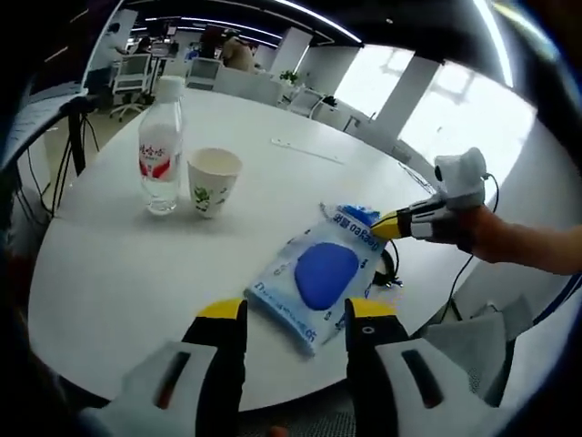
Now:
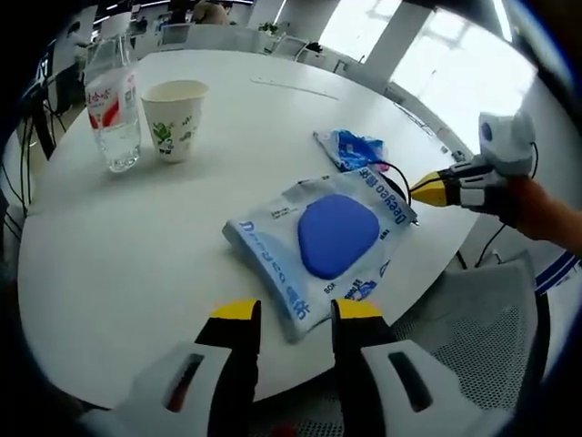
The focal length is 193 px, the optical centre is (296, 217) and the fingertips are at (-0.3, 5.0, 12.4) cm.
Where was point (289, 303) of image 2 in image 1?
[301, 332]
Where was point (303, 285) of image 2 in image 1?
[307, 318]
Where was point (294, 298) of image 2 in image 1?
[303, 328]
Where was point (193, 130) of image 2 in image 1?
[226, 197]
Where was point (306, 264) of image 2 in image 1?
[305, 301]
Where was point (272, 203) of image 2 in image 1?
[273, 263]
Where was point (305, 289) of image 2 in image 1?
[309, 321]
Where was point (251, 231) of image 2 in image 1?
[265, 288]
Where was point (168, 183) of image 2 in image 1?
[201, 236]
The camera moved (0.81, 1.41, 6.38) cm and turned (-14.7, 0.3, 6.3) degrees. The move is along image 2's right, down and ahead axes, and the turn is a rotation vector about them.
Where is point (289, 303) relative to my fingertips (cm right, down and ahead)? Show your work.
In image 1: (301, 332)
Lens distortion: too large to triangulate
Depth ≈ 13.6 cm
Right of the camera ≈ -0.6 cm
Down from the camera ≈ 6.5 cm
Offset = (right, down, depth) - fingertips = (-0.6, 6.5, 13.6) - (-0.3, 5.0, 12.4) = (-0.3, 1.5, 1.2) cm
Would the fingertips close on that exact spot? maybe
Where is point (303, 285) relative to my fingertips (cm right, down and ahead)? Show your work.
In image 1: (307, 318)
Lens distortion: too large to triangulate
Depth ≈ 15.0 cm
Right of the camera ≈ 0.5 cm
Down from the camera ≈ 5.5 cm
Offset = (right, down, depth) - fingertips = (0.5, 5.5, 15.0) - (-0.3, 5.0, 12.4) = (0.8, 0.5, 2.6) cm
Would the fingertips close on that exact spot? no
